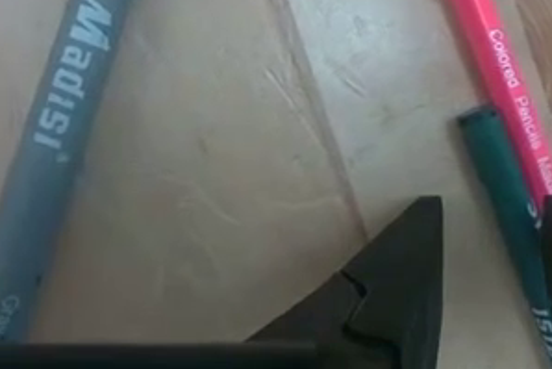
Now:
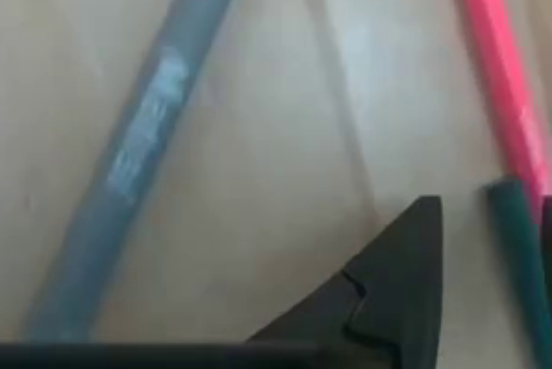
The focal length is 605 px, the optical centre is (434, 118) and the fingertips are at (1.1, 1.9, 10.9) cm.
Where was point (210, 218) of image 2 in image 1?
[155, 170]
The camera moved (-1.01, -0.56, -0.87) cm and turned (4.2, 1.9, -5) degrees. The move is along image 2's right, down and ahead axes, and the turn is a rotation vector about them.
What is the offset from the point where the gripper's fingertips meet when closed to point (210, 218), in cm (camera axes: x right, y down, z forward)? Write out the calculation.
In image 1: (155, 170)
Lens distortion: small
Corrected for the turn = (155, 170) rotated by (-4.2, -1.9, 5) degrees = (123, 190)
Parallax in x = 123 - 210 = -87 px
Pixels from centre = 123 - 434 = -311 px
Depth = (focal length * move right - pixels from centre * move ahead) / parallax = (605 * (-1.01) - (-311) * (-0.87)) / (-87) = (-611.05 - 270.57) / (-87) = -881.62 / (-87) = 10.1 cm
Right of the camera = (x - centre x) * depth / focal length = (210 - 434) * 10.1 / 605 = -3.7 cm
Down from the camera = (y - centre y) * depth / focal length = (218 - 118) * 10.1 / 605 = 1.7 cm
From the fingertips = (right, down, depth) - fingertips = (-3.7, 1.7, 10.1) - (1.1, 1.9, 10.9) = (-4.8, -0.2, -0.8) cm
Between the fingers? maybe
